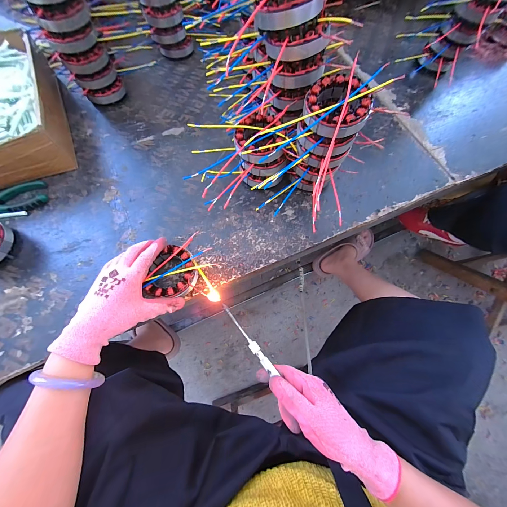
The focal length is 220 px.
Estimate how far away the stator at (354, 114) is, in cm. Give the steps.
Edge pixels: (303, 104), (372, 104)
Actual size ≈ 9.3 cm
Apparent size = 372 - 303 = 69 px
Depth = focal length · actual size / apparent size = 220 · 9.3 / 69 = 29.7 cm
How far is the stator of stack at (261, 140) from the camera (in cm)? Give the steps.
Edge pixels: (258, 112), (258, 164)
Actual size ≈ 8.6 cm
Apparent size = 164 - 112 = 52 px
Depth = focal length · actual size / apparent size = 220 · 8.6 / 52 = 36.4 cm
